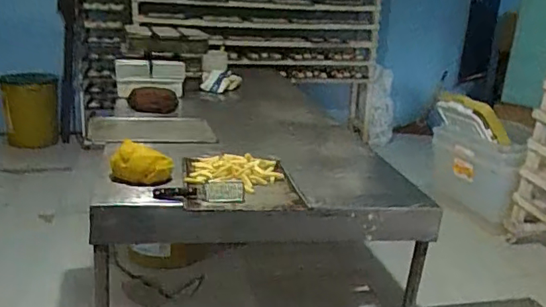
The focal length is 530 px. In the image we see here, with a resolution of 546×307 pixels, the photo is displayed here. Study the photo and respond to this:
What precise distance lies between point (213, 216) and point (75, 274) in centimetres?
162.9

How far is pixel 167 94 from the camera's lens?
2.64 m

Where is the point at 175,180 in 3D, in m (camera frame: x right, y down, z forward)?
(-0.283, 0.078, 1.537)

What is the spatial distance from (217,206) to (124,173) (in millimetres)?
324

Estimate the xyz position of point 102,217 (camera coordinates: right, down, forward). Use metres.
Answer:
(-0.463, 0.174, 1.442)

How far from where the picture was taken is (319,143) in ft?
7.63

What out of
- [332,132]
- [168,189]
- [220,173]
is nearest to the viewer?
[168,189]

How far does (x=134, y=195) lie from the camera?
142.8 cm

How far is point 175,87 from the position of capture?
2592 mm

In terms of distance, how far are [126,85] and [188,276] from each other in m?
1.02

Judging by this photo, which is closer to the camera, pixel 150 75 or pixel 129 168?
pixel 129 168

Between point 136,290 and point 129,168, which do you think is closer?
point 129,168

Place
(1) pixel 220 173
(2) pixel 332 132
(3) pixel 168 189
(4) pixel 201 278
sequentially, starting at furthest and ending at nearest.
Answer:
1. (4) pixel 201 278
2. (2) pixel 332 132
3. (1) pixel 220 173
4. (3) pixel 168 189

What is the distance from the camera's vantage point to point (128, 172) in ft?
5.03

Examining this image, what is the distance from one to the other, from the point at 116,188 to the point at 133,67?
1.41m

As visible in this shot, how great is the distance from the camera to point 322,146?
2301 mm

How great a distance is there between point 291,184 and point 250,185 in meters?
0.13

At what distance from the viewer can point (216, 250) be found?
8.113ft

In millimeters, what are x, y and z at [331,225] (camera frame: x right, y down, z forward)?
(165, 202, 1495)

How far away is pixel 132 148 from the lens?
60.77 inches

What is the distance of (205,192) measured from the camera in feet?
4.72

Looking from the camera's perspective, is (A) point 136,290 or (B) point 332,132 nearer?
(B) point 332,132

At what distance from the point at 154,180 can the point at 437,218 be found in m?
0.85
